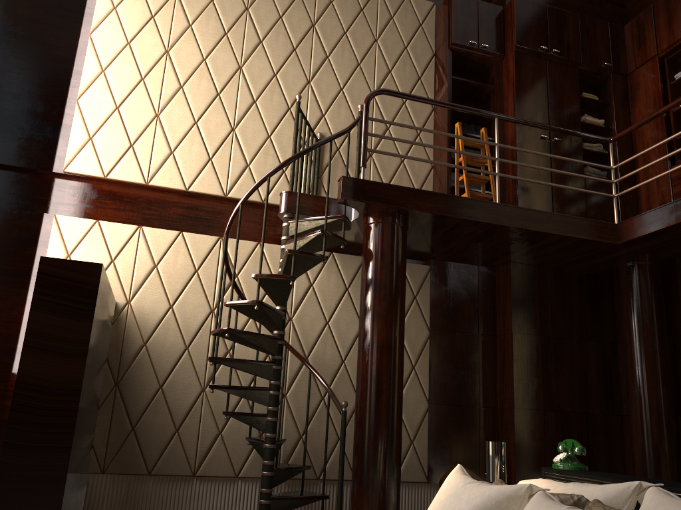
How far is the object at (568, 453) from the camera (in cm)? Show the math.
Opposite edges: (552, 467), (587, 467)
Actual size ≈ 16.1 cm
Size in the image = 587 - 552 = 35 px
Focal length ≈ 590 px
Distance from the camera = focal length * actual size / size in the image = 590 * 16.1 / 35 = 271.4 cm
